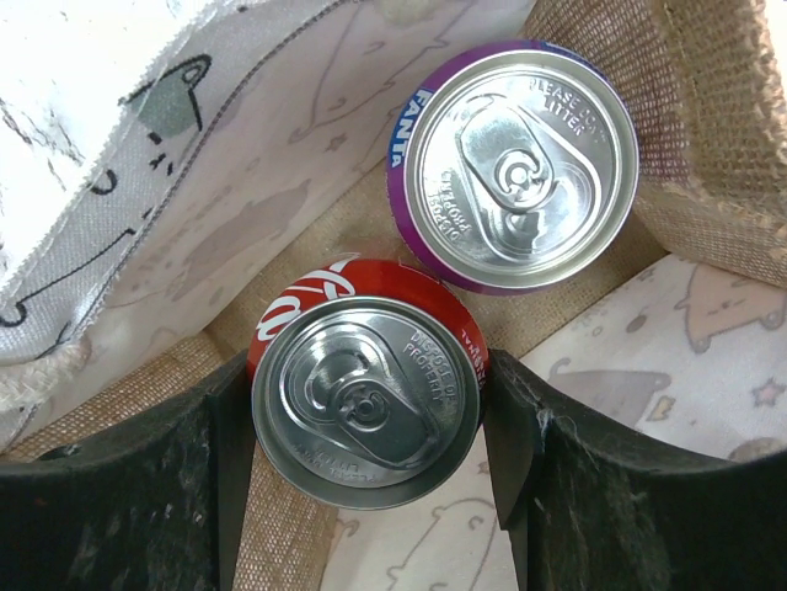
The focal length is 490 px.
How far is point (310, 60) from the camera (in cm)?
11.1
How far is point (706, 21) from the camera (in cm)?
7.7
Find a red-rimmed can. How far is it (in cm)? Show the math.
Position in the image: (370, 357)
Opposite edges: (344, 506), (385, 260)
Apparent size = √((385 - 344)² + (506 - 260)²) = 249 px
True size ≈ 6.2 cm
Distance from the camera = focal length × true size / apparent size = 490 × 6.2 / 249 = 12.2 cm
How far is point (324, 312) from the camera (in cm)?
11.1
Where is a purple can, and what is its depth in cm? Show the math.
Position in the image: (514, 153)
Opposite edges: (392, 206), (633, 126)
Apparent size = √((633 - 392)² + (206 - 126)²) = 254 px
True size ≈ 5.7 cm
Distance from the camera = focal length × true size / apparent size = 490 × 5.7 / 254 = 11.0 cm
